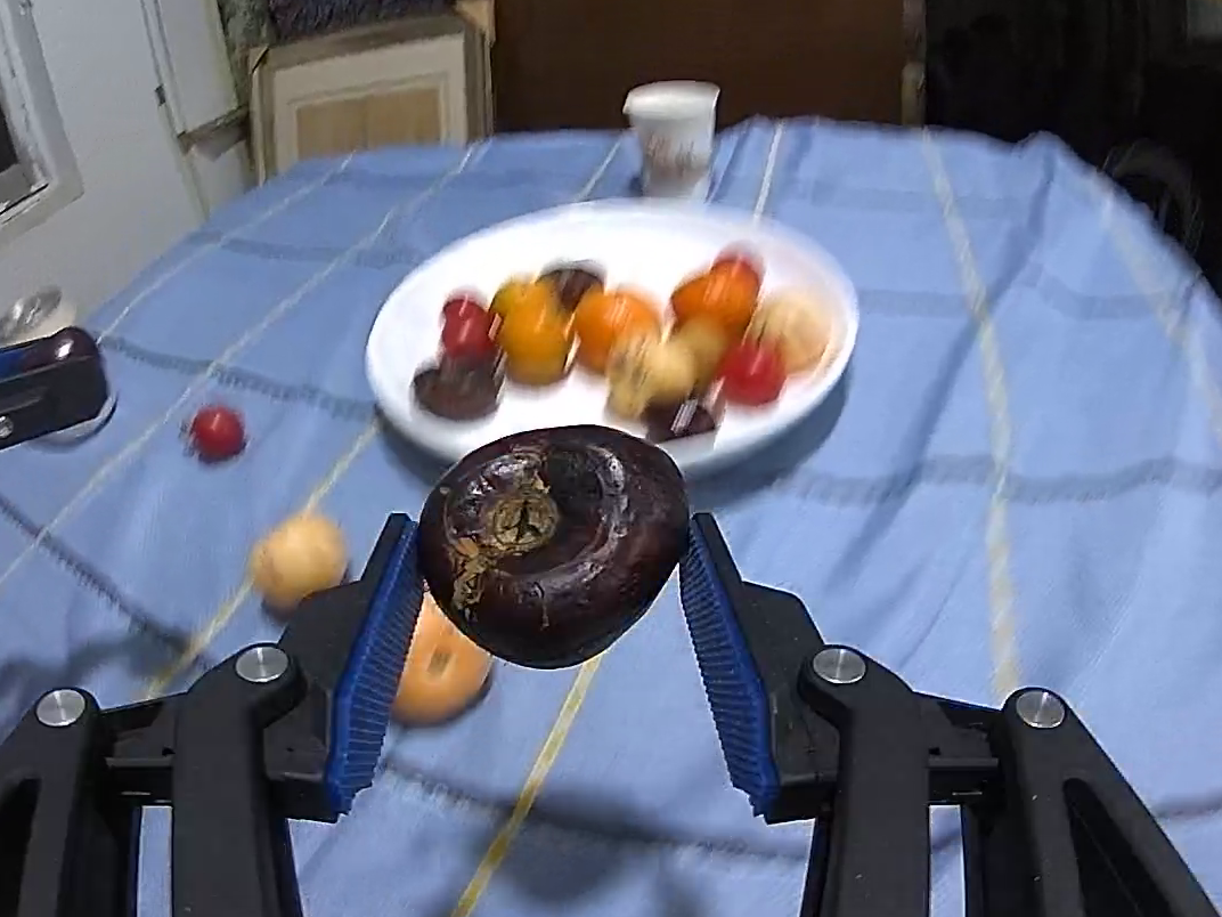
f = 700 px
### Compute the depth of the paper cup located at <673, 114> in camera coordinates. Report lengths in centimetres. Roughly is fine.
51 centimetres, roughly.

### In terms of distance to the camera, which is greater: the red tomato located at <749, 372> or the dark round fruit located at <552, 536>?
The red tomato is the farther one.

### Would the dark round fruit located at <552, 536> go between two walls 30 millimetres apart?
no

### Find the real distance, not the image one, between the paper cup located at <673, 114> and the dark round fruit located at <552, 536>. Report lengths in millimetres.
About 460 millimetres apart.

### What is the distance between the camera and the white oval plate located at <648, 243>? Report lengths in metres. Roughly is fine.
That's 0.45 metres.

